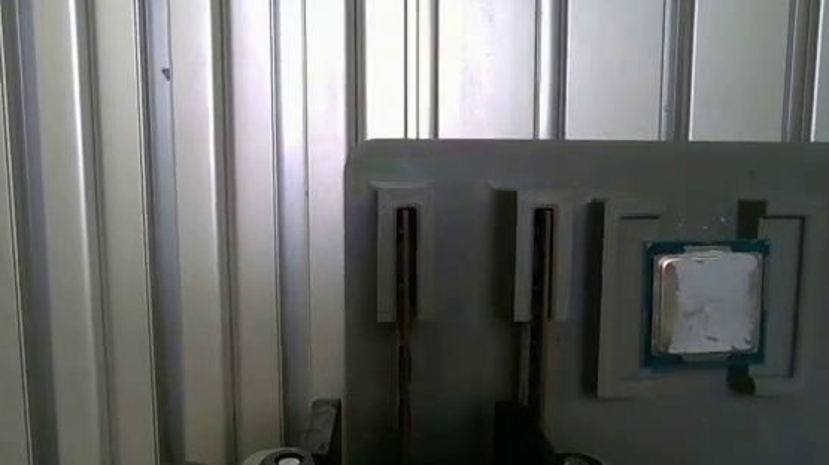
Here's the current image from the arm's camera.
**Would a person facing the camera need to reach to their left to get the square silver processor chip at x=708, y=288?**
Yes.

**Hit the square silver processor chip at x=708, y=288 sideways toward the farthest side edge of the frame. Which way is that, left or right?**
Left.

